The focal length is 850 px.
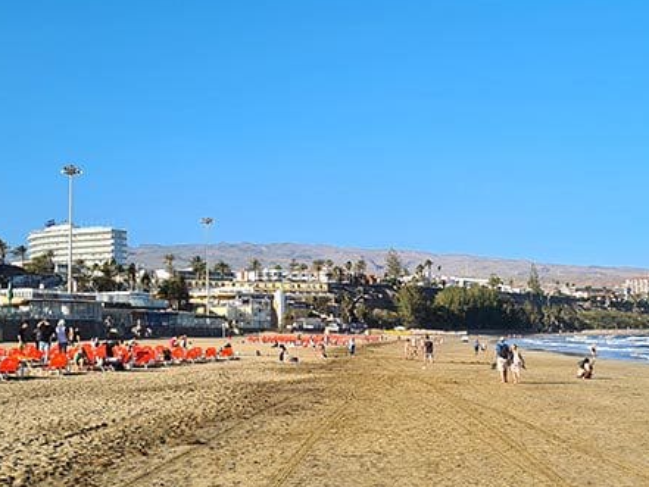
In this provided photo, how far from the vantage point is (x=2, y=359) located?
23.4m

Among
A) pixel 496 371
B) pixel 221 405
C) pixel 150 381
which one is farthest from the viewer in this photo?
pixel 496 371

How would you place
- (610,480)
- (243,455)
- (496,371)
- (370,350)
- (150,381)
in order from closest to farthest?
1. (610,480)
2. (243,455)
3. (150,381)
4. (496,371)
5. (370,350)

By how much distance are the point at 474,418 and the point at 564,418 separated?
1.88 m

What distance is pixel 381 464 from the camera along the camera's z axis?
34.7 ft

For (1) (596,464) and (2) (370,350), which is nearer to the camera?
(1) (596,464)

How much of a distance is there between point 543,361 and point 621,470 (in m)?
35.6

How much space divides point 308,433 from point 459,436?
2402 millimetres

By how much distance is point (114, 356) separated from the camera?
29159mm

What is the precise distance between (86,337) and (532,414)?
4357 cm

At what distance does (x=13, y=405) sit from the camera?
54.8 feet

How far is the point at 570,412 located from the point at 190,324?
64.4 metres

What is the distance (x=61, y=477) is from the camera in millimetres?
9447

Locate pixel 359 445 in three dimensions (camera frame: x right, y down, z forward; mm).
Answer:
(522, 2912, 12237)

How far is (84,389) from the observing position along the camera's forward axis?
2084 cm

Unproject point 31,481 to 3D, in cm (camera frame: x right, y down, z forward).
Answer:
(-303, 250, 916)

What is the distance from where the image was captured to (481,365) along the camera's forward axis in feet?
126

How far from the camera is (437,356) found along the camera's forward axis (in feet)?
162

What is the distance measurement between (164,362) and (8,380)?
1050 centimetres

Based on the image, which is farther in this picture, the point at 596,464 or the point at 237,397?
the point at 237,397

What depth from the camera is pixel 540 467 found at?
1031 cm

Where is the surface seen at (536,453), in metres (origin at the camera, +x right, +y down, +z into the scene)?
(2.90, 2.89, 11.41)

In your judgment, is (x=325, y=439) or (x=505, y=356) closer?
(x=325, y=439)
